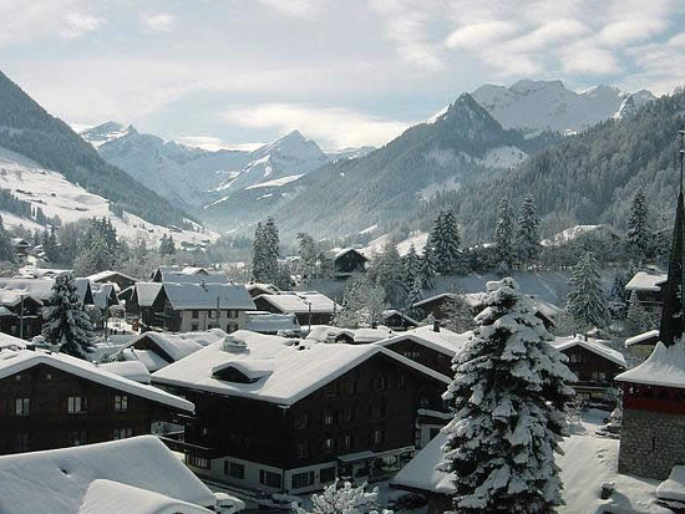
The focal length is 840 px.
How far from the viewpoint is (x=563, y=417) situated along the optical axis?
30.5 m

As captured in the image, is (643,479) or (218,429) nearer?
(643,479)

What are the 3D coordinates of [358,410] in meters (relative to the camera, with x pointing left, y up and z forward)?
(-0.89, -8.72, 47.87)

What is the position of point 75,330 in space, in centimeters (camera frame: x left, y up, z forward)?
(1927, -532, 6166)

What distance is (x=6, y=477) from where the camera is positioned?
89.5ft

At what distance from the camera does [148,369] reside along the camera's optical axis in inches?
2653

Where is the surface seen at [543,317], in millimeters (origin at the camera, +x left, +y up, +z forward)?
(-7530, -2289, 31243)

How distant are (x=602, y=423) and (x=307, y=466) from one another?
28203 millimetres

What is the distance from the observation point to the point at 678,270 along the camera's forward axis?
38080 millimetres

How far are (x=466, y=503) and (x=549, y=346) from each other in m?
6.38

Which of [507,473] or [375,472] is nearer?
[507,473]

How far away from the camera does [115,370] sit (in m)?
55.2

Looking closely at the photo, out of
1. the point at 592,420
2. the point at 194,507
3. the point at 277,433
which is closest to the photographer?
the point at 194,507

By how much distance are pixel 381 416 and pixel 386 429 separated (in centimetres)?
97

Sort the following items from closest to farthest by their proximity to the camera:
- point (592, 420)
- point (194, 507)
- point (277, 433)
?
1. point (194, 507)
2. point (277, 433)
3. point (592, 420)

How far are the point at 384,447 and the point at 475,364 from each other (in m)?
20.8

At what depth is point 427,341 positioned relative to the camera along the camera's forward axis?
60.8 metres

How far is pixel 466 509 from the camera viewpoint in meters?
30.7

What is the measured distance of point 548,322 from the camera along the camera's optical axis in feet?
107

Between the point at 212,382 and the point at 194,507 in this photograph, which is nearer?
the point at 194,507

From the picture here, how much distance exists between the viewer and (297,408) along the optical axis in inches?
1741

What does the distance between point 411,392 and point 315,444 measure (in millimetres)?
8719

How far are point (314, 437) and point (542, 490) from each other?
702 inches
